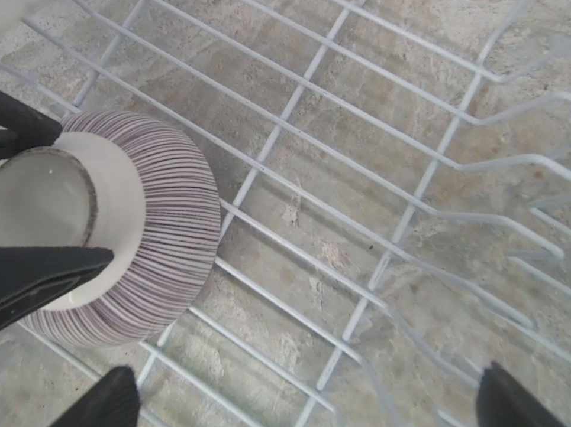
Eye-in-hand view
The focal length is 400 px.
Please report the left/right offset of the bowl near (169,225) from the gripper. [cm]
6.0 cm to the left

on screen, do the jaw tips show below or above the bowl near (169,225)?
below

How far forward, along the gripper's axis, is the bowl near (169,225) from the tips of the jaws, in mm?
around 88 mm

